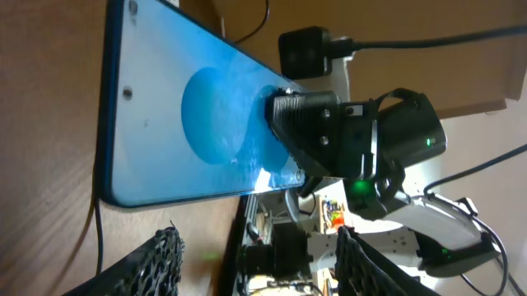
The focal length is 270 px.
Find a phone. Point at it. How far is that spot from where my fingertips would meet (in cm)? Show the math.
Where the fingertips would meet: pixel (261, 243), depth ≈ 9.5 cm
Phone: pixel (189, 147), depth ≈ 10.8 cm
Forward = object depth − fingertip depth = 10.8 − 9.5 = 1.3 cm
Right of the fingertips ≈ -2.9 cm
Down from the fingertips ≈ -3.4 cm
Distance = √(forward² + right² + down²) = √(1.3² + (-2.9)² + (-3.4)²) = 4.7 cm
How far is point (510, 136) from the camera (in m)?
2.615
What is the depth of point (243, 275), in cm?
53.4
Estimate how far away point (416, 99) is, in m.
0.259
